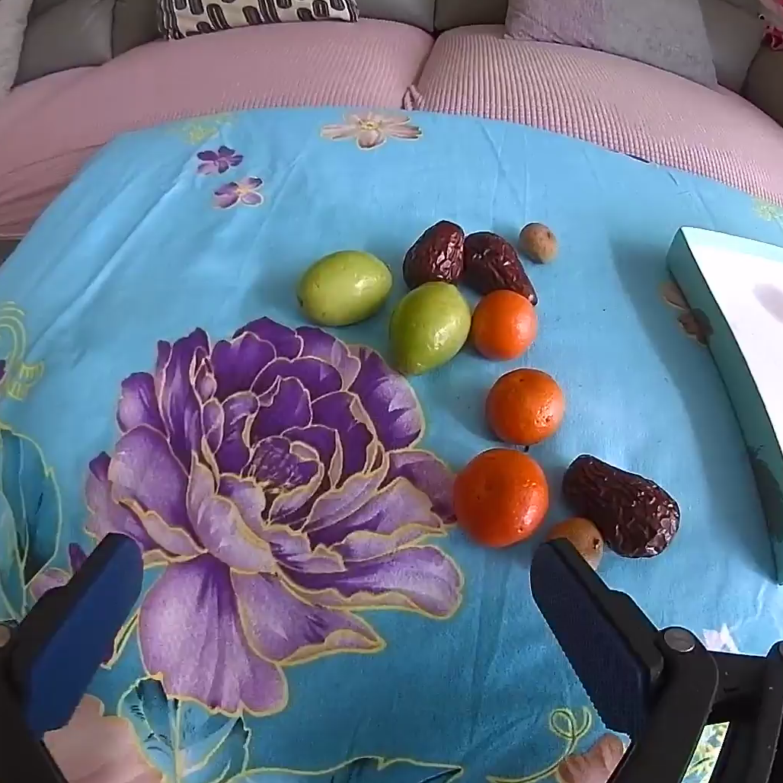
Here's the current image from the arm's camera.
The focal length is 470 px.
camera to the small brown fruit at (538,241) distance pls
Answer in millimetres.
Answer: 253 millimetres
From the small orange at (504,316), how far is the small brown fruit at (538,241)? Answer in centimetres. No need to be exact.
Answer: 8 centimetres
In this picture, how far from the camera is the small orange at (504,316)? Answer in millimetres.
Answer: 211 millimetres
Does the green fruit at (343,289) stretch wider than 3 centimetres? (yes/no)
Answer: Yes
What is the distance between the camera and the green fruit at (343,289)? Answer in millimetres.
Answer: 229 millimetres
